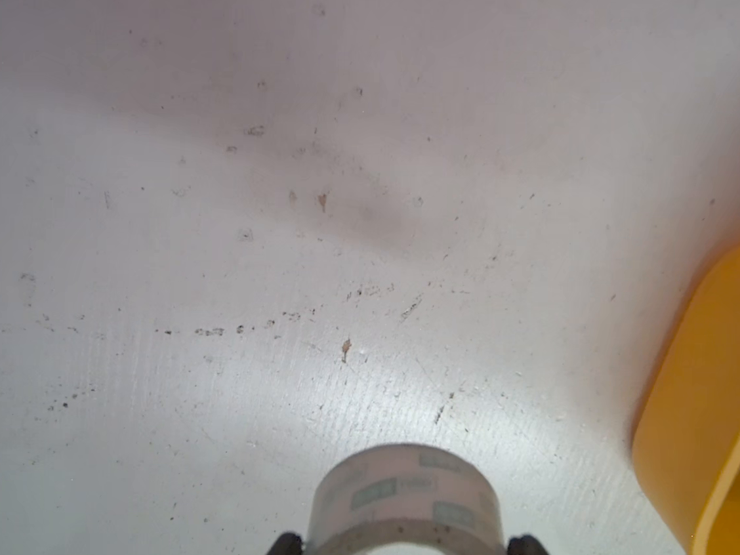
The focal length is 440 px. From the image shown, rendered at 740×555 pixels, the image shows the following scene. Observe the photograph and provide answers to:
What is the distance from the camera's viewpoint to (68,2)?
170mm

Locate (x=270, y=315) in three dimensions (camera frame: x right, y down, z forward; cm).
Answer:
(-4.3, 1.6, 19.7)

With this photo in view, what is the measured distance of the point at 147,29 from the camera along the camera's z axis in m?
0.173

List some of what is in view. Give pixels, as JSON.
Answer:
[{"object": "clear tape", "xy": [402, 496]}]

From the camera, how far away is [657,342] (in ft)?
0.676

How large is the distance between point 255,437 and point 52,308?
99mm

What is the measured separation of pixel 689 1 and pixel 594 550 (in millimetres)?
256

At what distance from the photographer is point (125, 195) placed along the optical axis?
0.185 meters

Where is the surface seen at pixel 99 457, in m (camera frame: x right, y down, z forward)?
(-0.126, 0.080, 0.210)

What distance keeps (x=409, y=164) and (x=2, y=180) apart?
157mm

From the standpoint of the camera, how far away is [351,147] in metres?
0.183

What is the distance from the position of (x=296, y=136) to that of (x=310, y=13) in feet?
0.134

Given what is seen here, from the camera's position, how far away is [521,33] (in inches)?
6.91

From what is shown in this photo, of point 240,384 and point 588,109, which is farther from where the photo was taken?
point 240,384

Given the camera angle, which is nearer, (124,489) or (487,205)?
(487,205)

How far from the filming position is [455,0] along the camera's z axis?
0.173 metres

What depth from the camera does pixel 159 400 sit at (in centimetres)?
20.4
